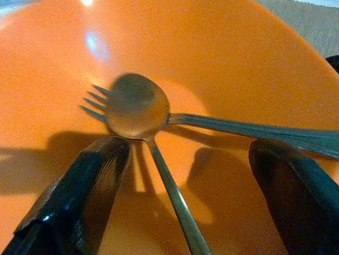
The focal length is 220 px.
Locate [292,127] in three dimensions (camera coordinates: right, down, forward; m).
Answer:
(0.062, 0.000, 0.109)

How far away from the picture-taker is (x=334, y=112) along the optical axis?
3.94 inches

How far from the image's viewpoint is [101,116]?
0.478 feet

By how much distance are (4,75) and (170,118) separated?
9.8cm

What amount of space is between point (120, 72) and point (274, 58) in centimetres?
10.0

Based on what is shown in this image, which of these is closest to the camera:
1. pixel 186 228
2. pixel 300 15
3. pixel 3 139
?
pixel 186 228

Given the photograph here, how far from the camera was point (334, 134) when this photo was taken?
96 millimetres

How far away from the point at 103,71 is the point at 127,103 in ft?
0.105

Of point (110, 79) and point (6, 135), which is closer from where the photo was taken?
point (6, 135)

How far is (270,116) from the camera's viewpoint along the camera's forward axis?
0.382 ft

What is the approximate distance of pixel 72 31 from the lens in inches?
5.70

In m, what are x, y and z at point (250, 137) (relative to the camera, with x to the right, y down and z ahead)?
(0.043, 0.005, 0.114)

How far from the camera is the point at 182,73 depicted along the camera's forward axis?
0.154 metres

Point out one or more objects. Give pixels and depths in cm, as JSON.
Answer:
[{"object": "spoon", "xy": [138, 104], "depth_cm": 14.1}]

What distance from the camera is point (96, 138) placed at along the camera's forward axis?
5.34 inches

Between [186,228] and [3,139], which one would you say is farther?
[3,139]

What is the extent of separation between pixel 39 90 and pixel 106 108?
4.1 cm

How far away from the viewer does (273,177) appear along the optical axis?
0.083 m
